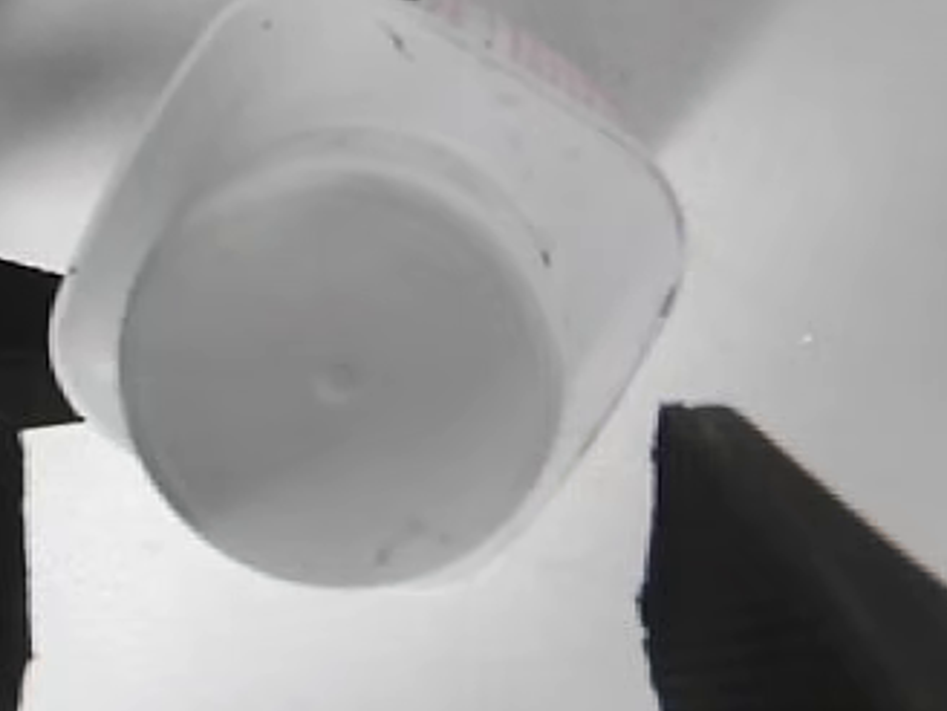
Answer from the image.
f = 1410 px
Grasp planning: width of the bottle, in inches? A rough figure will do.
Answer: about 2 in
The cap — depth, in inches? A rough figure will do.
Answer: about 5 in
